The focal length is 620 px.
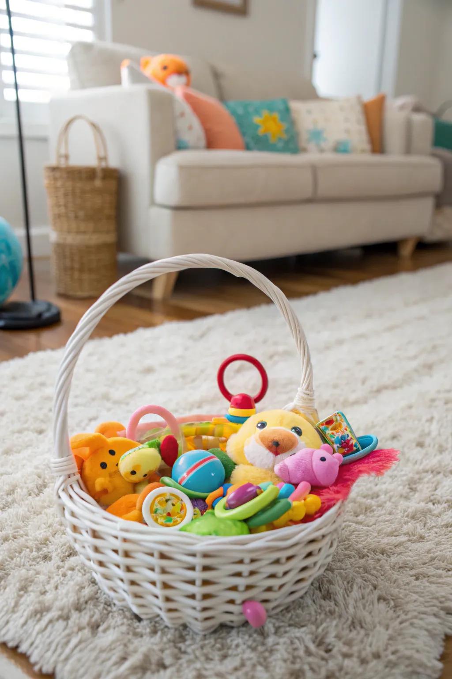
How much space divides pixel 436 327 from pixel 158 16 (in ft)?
7.86

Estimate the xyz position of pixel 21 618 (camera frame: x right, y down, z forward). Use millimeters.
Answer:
(-234, 319, 706)

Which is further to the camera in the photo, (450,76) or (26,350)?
(450,76)

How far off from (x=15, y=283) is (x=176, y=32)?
2.15 metres

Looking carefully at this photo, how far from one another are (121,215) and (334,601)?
1.88m

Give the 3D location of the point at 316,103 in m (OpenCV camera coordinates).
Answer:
(0.47, -1.22, 3.20)

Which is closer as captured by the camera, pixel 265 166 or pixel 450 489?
pixel 450 489

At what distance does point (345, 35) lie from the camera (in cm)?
525

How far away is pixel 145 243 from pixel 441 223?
209cm

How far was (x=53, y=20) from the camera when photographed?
2947 mm

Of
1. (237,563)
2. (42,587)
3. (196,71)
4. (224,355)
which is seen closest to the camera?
(237,563)

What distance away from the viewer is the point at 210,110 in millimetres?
2582

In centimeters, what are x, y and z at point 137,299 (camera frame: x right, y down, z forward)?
(-32, -15, 224)

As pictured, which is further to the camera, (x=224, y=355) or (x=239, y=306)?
(x=239, y=306)

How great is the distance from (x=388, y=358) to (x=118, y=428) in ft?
3.19

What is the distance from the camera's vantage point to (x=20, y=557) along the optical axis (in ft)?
2.68

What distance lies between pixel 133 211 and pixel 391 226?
57.4 inches

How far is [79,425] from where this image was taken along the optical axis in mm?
1209

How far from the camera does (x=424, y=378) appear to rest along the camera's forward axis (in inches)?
60.2

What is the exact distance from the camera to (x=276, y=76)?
3320 millimetres

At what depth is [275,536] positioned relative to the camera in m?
0.62

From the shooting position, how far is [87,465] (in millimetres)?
766

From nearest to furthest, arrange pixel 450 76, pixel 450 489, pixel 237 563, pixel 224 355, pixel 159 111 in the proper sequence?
pixel 237 563 → pixel 450 489 → pixel 224 355 → pixel 159 111 → pixel 450 76
